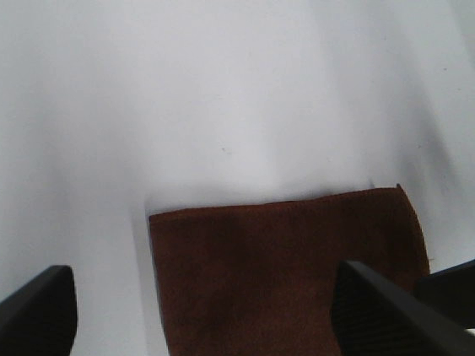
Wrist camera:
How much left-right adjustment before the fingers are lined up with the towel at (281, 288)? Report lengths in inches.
right by 1.9
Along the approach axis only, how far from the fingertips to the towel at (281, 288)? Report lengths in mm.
112
